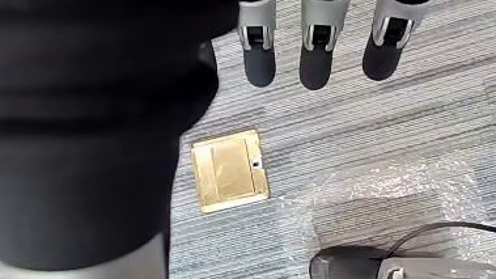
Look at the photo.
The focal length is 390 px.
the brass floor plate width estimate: 10.8 cm
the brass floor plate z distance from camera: 61.1 cm
